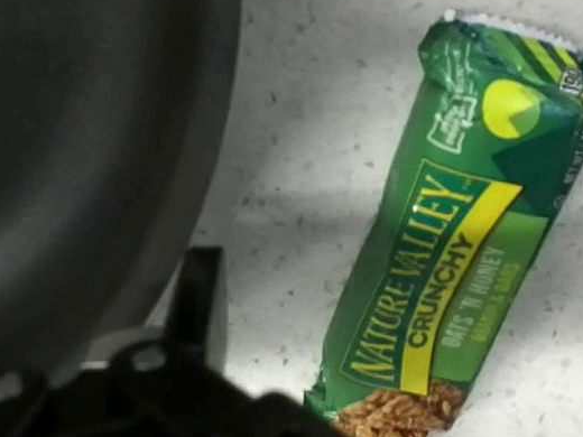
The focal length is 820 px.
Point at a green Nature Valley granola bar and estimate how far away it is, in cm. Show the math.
Pixel: (499, 132)
Opposite edges: (376, 218), (528, 267)
Apparent size = sqrt((528 - 376)^2 + (267 - 218)^2) = 160 px
Physical size: about 3.9 cm
Distance from the camera = focal length * physical size / apparent size = 820 * 3.9 / 160 = 20.0 cm
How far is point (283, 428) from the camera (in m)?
0.092
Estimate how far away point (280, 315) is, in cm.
23.7
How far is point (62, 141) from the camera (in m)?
0.200
